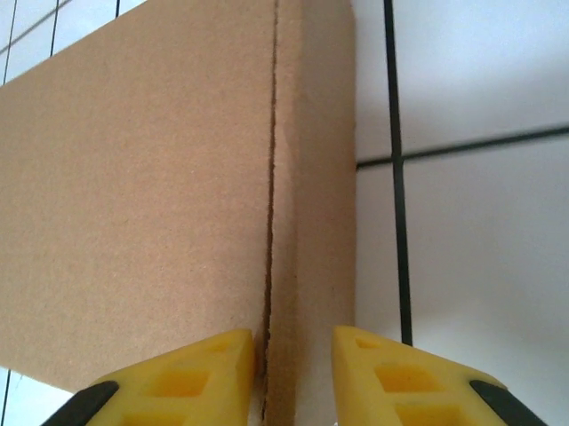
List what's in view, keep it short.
Cardboard box, white tiles, yellow gripper fingers
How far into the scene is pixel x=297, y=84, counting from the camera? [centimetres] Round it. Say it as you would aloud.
ten centimetres
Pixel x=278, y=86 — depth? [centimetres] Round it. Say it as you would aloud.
eleven centimetres
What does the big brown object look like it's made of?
It looks like cardboard.
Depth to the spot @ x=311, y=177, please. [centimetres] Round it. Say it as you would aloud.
eleven centimetres
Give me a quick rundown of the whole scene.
A plain brown cardboard box sits on a white tiled surface with dark grout lines. Two yellow gripper fingers with dark parts on their outer sides reach in from the bottom of the view, close to the box's edge.
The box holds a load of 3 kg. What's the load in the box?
The load in the box is 3 kg.
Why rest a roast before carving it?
Resting lets the juices settle back into the meat, so less runs out when you cut it.
